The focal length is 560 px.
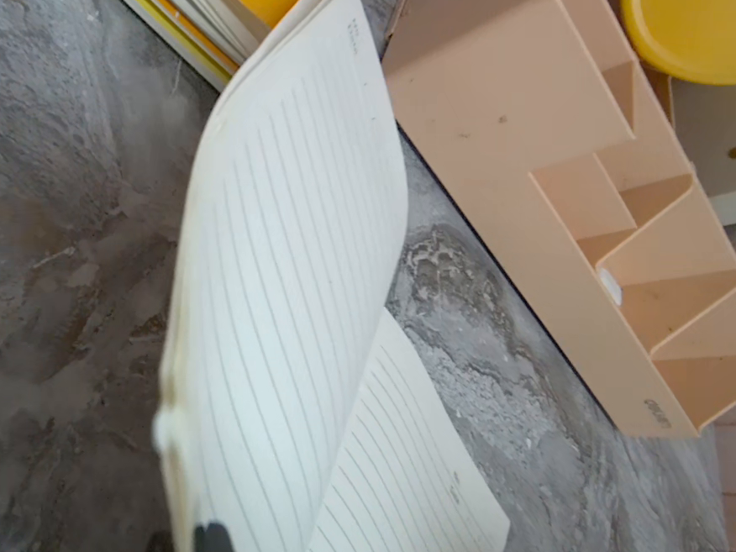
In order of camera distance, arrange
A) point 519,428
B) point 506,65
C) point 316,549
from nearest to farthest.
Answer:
point 316,549 < point 506,65 < point 519,428

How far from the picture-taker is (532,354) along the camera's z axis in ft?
1.333

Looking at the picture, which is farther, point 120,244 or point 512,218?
point 512,218

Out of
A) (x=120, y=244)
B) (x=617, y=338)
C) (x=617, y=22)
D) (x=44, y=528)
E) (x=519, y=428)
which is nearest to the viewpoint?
(x=44, y=528)

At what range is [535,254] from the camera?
375 millimetres

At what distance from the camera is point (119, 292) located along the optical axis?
165 mm

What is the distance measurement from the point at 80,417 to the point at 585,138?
0.259m

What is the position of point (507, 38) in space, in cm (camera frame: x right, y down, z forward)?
(5.8, -10.1, 27.9)

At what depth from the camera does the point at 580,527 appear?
1.337ft

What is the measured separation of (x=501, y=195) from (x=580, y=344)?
12.7 centimetres

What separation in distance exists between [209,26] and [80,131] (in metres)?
0.060

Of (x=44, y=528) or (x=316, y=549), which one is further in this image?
(x=316, y=549)

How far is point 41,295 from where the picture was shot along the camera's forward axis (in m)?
0.143

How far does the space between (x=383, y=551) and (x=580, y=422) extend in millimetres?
235

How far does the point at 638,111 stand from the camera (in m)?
0.360

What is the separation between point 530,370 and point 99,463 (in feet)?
0.978

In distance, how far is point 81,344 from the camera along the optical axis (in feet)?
0.497

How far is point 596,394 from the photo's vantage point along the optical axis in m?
0.460

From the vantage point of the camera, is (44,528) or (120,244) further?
(120,244)

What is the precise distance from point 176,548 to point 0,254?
0.317 feet

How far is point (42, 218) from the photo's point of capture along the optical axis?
0.481ft

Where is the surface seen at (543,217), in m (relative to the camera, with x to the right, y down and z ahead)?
(0.088, -0.031, 0.352)

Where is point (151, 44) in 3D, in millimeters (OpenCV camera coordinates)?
(-79, -80, 192)
